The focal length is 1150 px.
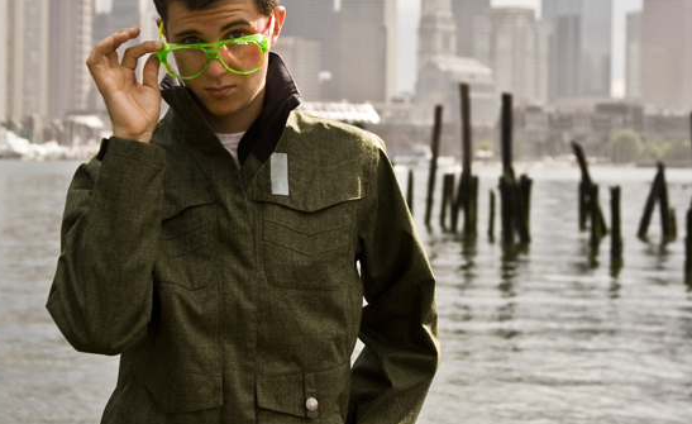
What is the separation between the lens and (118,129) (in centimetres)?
242

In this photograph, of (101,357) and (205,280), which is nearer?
(205,280)

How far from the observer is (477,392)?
1138 centimetres

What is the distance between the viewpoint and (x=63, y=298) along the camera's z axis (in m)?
2.41

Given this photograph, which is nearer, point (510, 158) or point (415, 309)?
point (415, 309)

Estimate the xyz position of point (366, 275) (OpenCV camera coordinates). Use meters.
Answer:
(0.05, 0.16, 2.84)

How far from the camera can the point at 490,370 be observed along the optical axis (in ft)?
41.2

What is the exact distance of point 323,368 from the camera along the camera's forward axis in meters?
2.57

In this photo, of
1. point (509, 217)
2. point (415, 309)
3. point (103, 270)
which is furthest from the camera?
point (509, 217)

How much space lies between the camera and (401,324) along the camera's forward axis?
2823 millimetres

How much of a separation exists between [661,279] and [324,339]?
2195 centimetres

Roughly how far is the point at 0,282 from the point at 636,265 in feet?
46.4

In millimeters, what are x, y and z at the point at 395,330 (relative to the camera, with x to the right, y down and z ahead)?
(121, 292, 2835)

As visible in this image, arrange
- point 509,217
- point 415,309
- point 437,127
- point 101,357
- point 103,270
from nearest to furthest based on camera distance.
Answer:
point 103,270
point 415,309
point 101,357
point 509,217
point 437,127

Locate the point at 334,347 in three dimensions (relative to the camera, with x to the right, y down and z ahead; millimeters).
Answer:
(-25, 302, 2581)

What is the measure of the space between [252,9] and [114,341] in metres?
0.79

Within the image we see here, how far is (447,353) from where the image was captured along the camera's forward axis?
45.1 feet

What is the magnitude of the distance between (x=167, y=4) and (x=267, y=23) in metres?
0.23

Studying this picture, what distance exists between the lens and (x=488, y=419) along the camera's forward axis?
33.7 feet

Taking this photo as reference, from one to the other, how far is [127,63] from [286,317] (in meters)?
0.65

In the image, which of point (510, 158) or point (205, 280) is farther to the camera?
point (510, 158)

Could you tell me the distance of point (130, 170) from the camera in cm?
240

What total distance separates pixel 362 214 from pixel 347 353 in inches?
12.7
